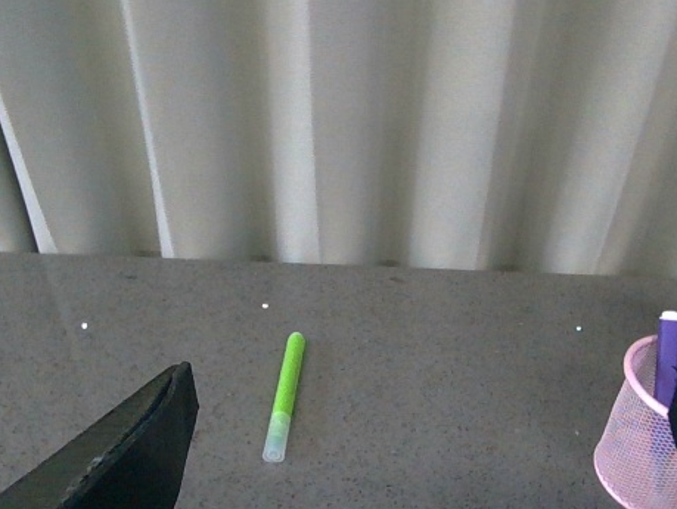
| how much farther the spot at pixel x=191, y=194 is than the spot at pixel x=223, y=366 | 114 mm |
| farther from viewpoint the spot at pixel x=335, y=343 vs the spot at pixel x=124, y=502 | the spot at pixel x=335, y=343 |
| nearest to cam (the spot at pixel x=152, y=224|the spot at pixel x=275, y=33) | the spot at pixel x=275, y=33 |
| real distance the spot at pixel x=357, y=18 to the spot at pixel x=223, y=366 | 327 mm |
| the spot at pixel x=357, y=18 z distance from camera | 521 mm |
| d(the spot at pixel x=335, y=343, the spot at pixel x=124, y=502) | 470 mm |
